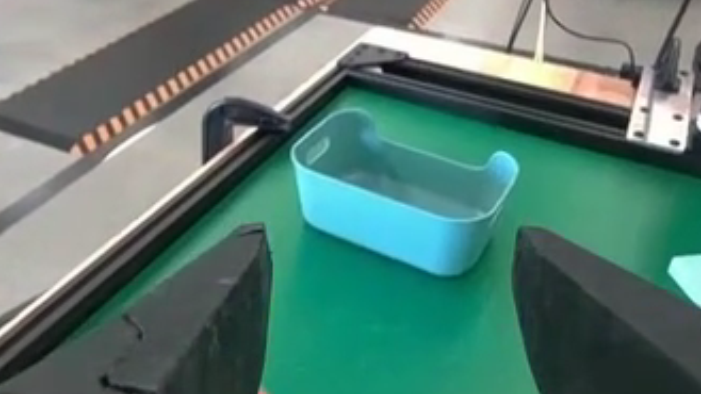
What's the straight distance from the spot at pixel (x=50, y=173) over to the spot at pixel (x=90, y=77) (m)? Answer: 0.63
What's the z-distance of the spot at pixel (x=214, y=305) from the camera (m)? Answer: 0.08
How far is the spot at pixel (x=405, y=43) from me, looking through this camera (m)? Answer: 0.80
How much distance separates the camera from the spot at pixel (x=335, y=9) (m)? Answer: 3.16
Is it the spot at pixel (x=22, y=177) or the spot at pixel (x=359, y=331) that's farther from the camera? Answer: spot at pixel (x=22, y=177)
